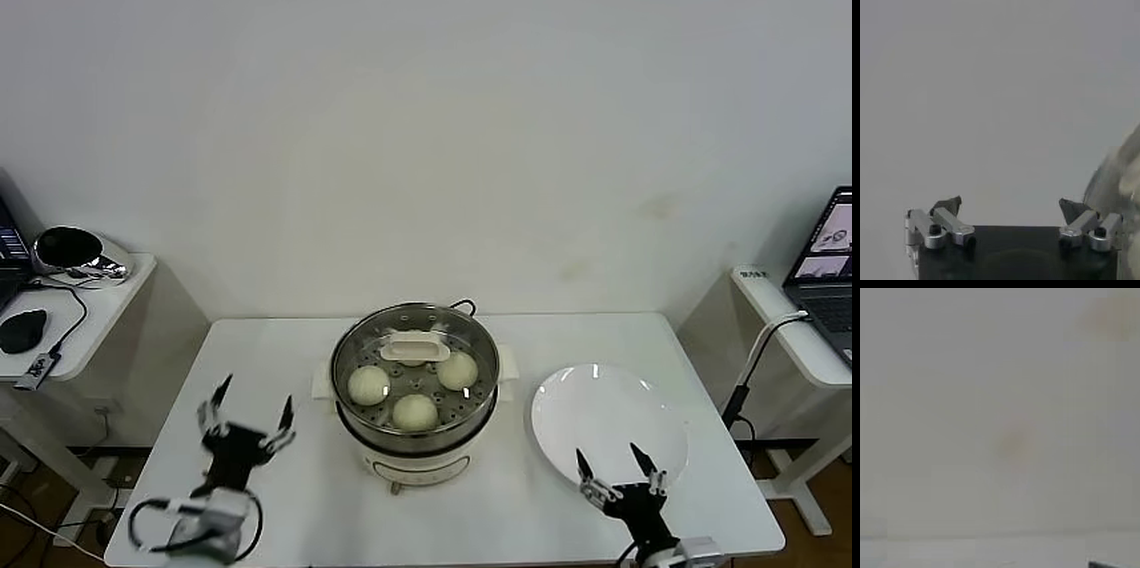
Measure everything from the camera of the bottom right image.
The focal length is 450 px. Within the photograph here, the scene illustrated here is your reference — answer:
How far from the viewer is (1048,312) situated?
26.34 inches

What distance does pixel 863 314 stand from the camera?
0.649 meters

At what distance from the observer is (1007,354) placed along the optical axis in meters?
0.673

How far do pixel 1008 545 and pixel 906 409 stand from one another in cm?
25.2

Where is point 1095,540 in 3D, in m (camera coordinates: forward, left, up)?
(0.675, -0.143, -0.169)

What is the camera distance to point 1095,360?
2.244ft

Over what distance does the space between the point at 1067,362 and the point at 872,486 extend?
347 millimetres

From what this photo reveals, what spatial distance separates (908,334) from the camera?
658 millimetres

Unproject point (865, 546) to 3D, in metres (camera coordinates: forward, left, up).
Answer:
(0.660, 0.203, -0.179)

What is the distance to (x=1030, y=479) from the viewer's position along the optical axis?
2.299 feet

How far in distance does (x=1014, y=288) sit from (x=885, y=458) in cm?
31.1

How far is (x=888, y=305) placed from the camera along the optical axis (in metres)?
0.649

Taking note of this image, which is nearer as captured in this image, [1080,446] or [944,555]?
[944,555]

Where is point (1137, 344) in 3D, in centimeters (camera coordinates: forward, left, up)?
(68.6, -20.1, 12.0)

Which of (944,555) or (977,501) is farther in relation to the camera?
(977,501)

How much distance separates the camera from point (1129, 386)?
694 millimetres

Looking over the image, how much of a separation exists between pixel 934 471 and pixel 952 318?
0.225 m

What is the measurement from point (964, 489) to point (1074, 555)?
192 mm

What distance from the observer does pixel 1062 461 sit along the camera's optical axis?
0.701m

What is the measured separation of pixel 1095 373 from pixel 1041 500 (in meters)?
0.207
